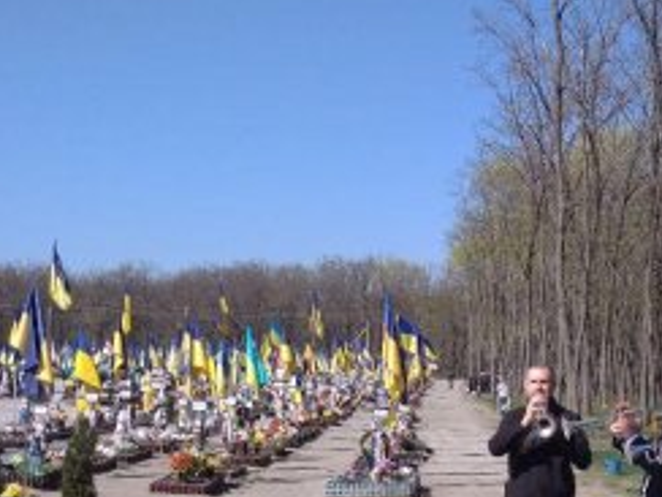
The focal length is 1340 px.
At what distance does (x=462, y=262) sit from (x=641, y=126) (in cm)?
2896

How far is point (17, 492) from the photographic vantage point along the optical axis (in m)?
17.7

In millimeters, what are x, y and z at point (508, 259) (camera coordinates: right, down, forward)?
(7249, 438, 54550)

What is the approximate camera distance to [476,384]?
78909mm

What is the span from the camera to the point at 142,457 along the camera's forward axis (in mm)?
28897

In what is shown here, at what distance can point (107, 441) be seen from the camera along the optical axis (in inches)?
1181

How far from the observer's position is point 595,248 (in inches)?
1580

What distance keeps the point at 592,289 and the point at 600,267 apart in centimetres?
169

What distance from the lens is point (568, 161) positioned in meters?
40.0

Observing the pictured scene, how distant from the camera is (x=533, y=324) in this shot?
4919 centimetres

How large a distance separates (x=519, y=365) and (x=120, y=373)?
22.8 m

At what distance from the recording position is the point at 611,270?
41834 millimetres

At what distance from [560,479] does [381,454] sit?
47.2 feet

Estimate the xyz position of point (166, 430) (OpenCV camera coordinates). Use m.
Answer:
(-3.88, 4.32, 32.03)

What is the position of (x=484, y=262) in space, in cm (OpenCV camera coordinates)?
(697, 61, 6089)

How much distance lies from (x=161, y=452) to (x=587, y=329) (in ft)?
46.6

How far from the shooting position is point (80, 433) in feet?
60.3
